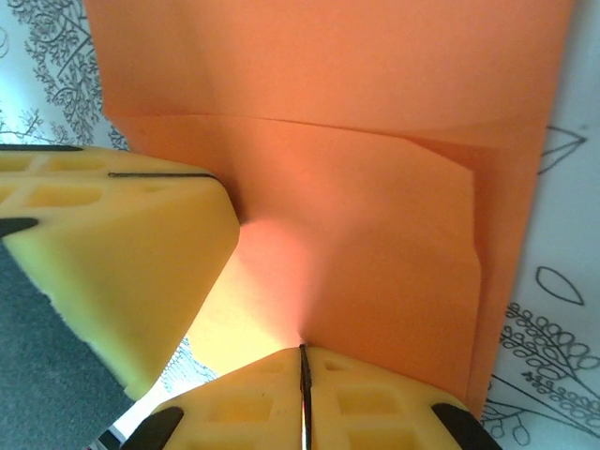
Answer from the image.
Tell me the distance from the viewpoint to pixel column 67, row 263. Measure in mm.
About 49 millimeters

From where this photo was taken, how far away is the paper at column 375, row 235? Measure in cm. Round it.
About 6 centimeters

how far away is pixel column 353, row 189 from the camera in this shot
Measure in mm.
About 62 millimeters

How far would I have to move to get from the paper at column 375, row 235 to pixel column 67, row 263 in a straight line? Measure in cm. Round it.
About 5 centimeters

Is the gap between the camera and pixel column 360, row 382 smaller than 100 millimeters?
Yes

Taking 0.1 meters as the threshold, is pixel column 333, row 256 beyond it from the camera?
No

